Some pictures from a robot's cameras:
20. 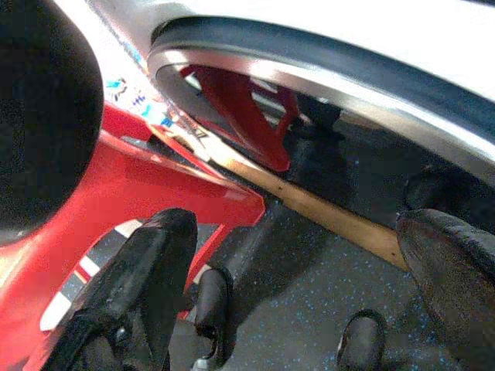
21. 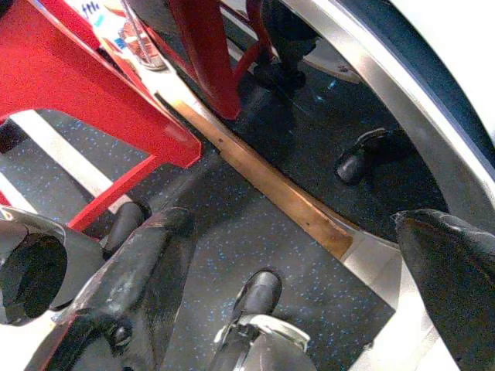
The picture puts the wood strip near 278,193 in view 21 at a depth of 0.725 meters.
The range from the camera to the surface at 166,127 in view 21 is 0.507 meters.
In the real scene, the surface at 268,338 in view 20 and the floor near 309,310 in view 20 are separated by 0.102 meters, point to point.
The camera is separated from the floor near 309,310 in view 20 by 0.625 meters.
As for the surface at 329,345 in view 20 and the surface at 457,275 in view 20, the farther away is the surface at 329,345 in view 20.
